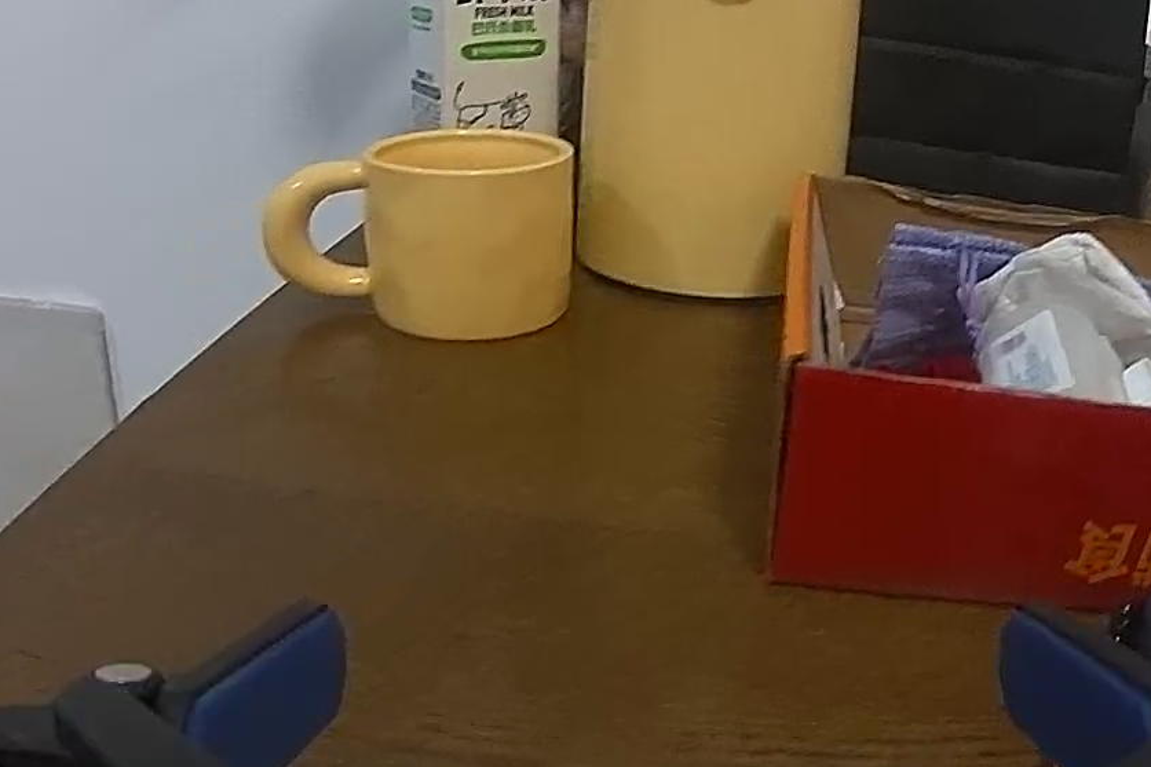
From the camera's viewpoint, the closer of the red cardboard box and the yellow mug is the red cardboard box.
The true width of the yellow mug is 5.5 inches.
